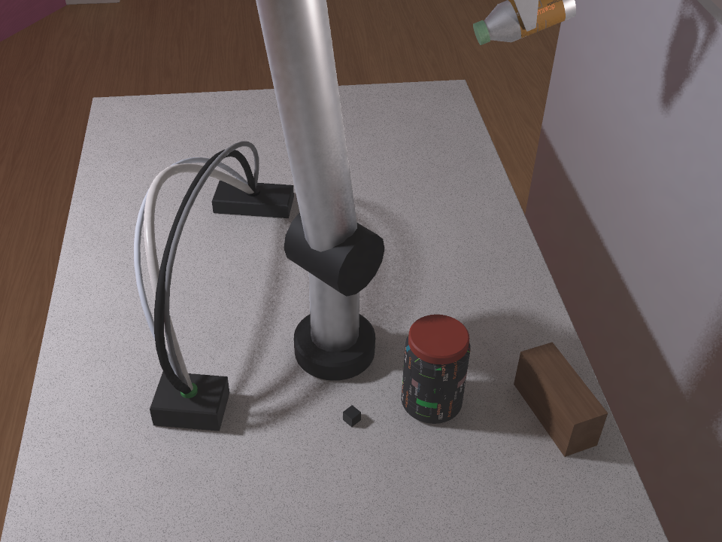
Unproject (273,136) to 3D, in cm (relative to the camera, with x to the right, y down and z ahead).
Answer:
(-16.4, -25.1, 157.8)

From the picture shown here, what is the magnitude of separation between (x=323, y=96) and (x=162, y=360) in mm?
382

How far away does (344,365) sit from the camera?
1114 mm

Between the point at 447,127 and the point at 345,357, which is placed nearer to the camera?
the point at 345,357

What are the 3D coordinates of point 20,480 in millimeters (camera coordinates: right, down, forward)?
(-408, 251, 1010)

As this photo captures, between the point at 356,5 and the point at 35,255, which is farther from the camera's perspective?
the point at 356,5

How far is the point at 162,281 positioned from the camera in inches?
39.58

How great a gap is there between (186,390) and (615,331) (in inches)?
33.21

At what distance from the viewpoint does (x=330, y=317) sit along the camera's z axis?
3.558 feet

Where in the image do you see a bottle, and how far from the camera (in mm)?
[513,24], 1105 mm

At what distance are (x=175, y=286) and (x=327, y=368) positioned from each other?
29.9cm

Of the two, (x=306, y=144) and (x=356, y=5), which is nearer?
(x=306, y=144)

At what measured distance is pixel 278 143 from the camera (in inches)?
61.46

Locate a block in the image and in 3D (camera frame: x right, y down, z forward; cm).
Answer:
(559, 399), at (24.5, 15.8, 103.6)

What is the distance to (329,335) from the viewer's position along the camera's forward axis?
110.7 cm

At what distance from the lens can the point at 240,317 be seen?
4.009 ft

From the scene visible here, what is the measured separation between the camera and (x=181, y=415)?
3.453 ft

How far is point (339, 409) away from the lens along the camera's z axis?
1100 millimetres

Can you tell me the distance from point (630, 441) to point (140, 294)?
0.930 m
